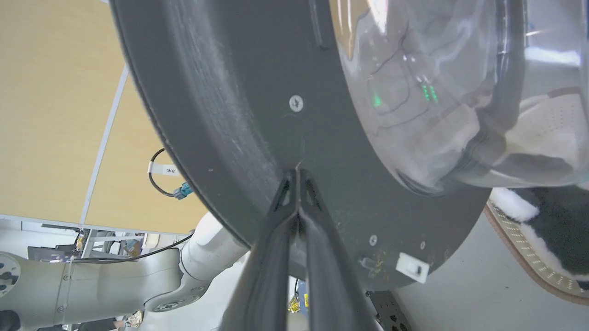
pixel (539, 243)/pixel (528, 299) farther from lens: pixel (528, 299)
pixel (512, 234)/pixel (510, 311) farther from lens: pixel (510, 311)
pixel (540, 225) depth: 34.5 centimeters
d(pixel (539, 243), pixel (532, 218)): 4.1 centimeters
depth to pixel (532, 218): 35.4 centimeters
